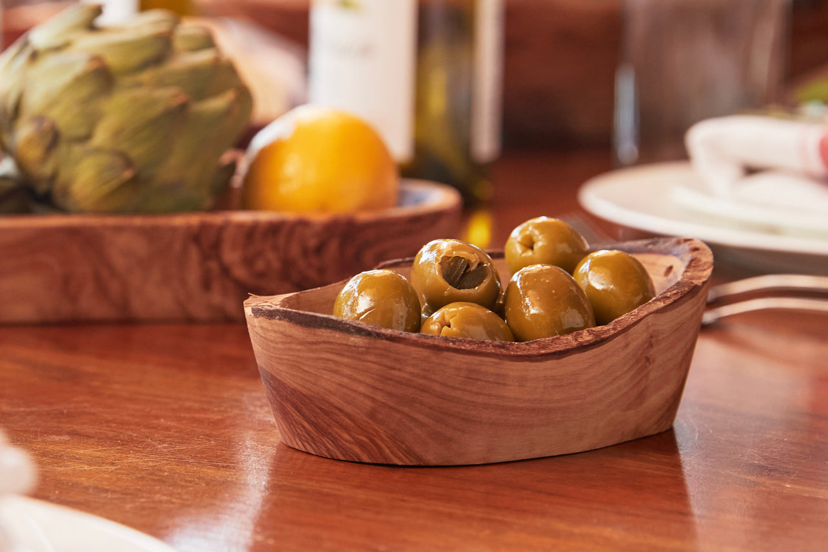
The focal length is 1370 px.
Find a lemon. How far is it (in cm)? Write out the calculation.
Position in the image: (318, 164)
Opposite edges: (247, 162), (396, 167)
Apparent size = √((396 - 247)² + (167 - 162)²) = 149 px
Physical size ≈ 6.0 cm
Distance from the camera = focal length · physical size / apparent size = 1370 · 6.0 / 149 = 55.2 cm
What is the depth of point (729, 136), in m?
0.634
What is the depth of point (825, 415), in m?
0.426
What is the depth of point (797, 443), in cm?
40.1
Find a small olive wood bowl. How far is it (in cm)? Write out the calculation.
Position in the image: (480, 377)
Opposite edges: (267, 394), (691, 354)
Apparent size = √((691 - 267)² + (394 - 354)²) = 426 px
Physical size ≈ 11.3 cm
Distance from the camera = focal length · physical size / apparent size = 1370 · 11.3 / 426 = 36.3 cm
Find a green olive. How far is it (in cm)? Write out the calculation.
Position in the image: (545, 304)
Opposite edges: (506, 297), (591, 310)
Apparent size = √((591 - 506)² + (310 - 297)²) = 86 px
Physical size ≈ 2.4 cm
Distance from the camera = focal length · physical size / apparent size = 1370 · 2.4 / 86 = 38.2 cm
